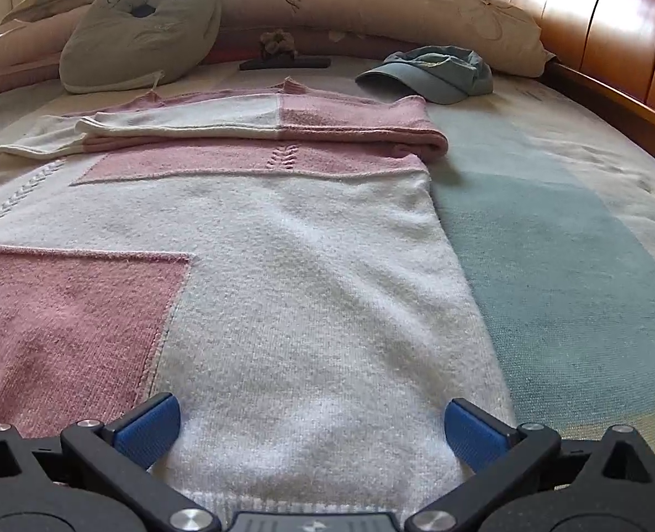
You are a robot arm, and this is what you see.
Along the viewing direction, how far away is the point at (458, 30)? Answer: I'd say 29.6 in.
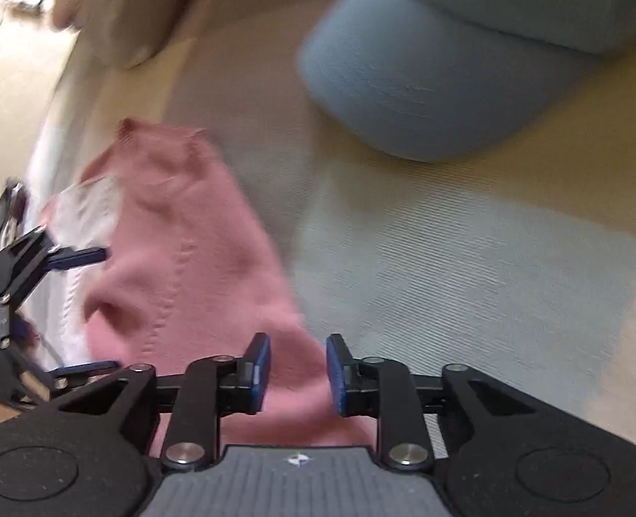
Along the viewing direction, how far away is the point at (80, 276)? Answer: I'd say 17.1 in.
